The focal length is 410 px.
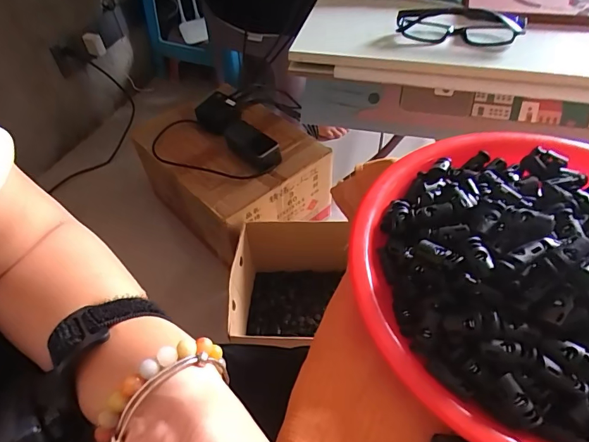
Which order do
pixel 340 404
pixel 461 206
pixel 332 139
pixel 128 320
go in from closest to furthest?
pixel 128 320
pixel 340 404
pixel 461 206
pixel 332 139

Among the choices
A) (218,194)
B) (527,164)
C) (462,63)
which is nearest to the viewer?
(527,164)

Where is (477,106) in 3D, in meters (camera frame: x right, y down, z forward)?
(0.241, -0.151, 0.563)

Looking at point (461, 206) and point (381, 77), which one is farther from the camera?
point (381, 77)

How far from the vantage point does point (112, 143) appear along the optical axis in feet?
4.158

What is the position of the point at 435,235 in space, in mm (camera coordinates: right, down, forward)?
(93, 10, 281)

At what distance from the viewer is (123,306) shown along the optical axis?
0.772 feet

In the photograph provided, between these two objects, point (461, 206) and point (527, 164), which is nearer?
point (461, 206)

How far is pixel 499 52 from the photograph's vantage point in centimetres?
47.1

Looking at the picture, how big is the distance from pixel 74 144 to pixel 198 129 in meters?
0.542

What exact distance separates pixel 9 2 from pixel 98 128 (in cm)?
38.9

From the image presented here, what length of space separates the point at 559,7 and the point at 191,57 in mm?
1038

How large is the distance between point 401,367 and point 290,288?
59.0 cm

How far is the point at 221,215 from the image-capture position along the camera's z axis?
0.748 metres

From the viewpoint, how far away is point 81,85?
1133 millimetres

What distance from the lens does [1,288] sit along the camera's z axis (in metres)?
0.246

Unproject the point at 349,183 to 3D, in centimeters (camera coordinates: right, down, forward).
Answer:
(6.0, -4.1, 45.8)

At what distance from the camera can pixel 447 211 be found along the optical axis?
29.1 centimetres

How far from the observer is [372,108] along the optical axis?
1.931 ft

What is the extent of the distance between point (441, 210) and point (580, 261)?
0.083m

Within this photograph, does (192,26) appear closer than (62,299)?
No

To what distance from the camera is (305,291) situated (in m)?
0.807

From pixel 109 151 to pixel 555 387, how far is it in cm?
130.5
